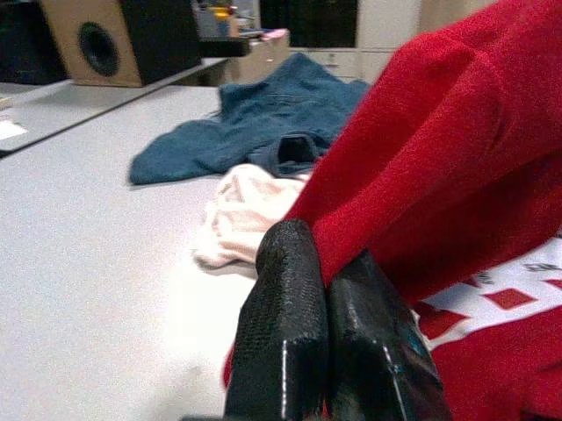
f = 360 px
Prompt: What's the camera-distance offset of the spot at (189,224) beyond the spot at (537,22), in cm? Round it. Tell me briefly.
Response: by 29 cm

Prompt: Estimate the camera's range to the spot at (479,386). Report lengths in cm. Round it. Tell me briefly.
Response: About 15 cm from the camera.

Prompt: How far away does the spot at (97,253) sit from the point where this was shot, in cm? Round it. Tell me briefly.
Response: The depth is 33 cm.

